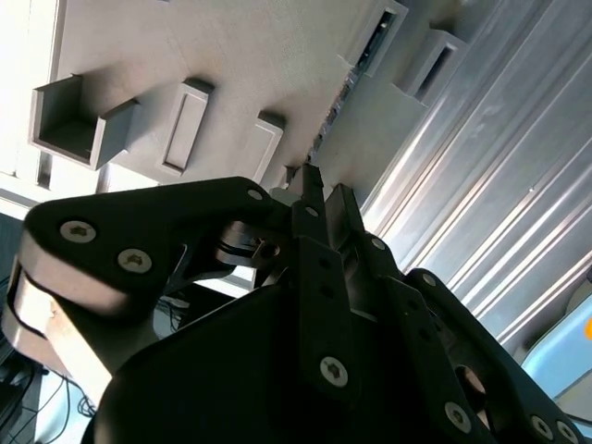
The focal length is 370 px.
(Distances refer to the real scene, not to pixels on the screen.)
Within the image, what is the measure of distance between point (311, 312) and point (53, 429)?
220.4 cm

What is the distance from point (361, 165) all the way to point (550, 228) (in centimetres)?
15.4

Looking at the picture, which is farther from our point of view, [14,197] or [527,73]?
[14,197]

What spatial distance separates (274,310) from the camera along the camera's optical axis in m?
0.083

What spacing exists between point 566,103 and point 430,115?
0.271 feet

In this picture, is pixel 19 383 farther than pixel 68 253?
Yes

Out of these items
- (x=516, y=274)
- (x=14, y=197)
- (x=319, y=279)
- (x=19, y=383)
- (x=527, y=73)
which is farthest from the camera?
(x=19, y=383)

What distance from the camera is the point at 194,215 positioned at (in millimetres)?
95

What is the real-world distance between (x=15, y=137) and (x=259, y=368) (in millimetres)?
266

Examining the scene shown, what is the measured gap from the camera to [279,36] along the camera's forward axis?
0.203m

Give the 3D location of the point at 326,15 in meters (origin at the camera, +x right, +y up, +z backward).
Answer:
(0.017, 0.110, -0.197)

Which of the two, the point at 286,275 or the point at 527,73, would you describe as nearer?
the point at 286,275

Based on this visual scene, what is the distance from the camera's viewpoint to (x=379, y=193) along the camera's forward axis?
10.15 inches

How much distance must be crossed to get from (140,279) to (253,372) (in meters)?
0.028

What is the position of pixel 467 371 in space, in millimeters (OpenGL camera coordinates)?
(48, -42, -101)

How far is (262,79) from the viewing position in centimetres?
21.5

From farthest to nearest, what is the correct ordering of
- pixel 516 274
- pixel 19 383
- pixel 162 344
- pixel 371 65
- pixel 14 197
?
pixel 19 383 → pixel 516 274 → pixel 14 197 → pixel 371 65 → pixel 162 344

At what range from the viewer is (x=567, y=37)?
20.4 cm

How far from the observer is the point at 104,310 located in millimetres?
70

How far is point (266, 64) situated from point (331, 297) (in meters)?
0.168

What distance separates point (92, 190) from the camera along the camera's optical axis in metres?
0.264

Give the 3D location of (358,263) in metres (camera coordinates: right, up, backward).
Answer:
(0.020, -0.014, -0.117)

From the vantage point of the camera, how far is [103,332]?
0.070 m
